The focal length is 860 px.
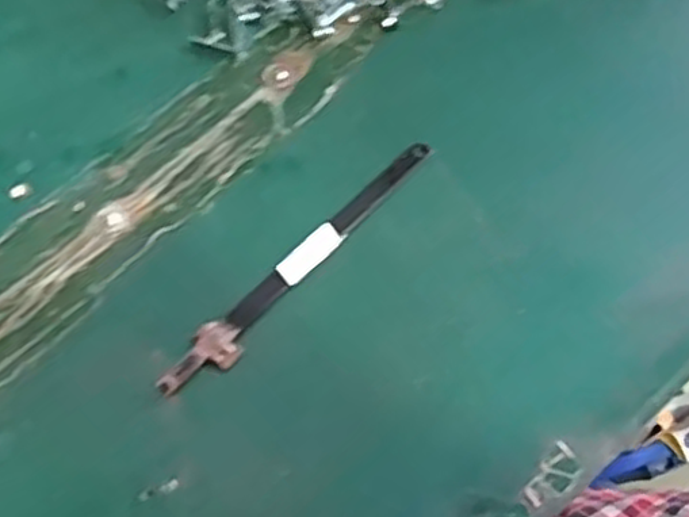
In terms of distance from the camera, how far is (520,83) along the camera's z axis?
1.498ft

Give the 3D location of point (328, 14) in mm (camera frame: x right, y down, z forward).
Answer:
(-7, -136, 494)

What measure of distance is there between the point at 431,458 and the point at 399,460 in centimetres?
1.5

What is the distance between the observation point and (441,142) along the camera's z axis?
456 mm

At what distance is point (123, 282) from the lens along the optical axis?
46.8 centimetres

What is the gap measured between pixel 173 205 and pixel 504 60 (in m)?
0.191

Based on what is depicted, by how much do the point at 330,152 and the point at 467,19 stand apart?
0.107m

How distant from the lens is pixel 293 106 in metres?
0.485

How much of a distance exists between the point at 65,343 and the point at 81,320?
0.044ft

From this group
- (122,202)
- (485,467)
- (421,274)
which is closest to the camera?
(485,467)

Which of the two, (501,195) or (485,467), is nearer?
(485,467)

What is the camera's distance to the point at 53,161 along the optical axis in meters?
0.502

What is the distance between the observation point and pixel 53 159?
0.501 meters

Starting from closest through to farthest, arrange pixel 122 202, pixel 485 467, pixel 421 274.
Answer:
1. pixel 485 467
2. pixel 421 274
3. pixel 122 202

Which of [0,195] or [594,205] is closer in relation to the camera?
[594,205]

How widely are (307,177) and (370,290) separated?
0.236ft

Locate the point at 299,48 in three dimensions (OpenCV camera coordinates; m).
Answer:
(-0.023, -0.117, 0.494)

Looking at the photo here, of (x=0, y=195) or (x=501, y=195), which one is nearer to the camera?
(x=501, y=195)

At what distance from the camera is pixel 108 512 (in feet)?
1.406

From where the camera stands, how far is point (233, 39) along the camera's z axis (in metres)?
0.502

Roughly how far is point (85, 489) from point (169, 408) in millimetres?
52

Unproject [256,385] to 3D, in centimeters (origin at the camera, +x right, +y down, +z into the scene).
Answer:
(-4.0, 6.1, 43.2)

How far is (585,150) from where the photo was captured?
0.441m
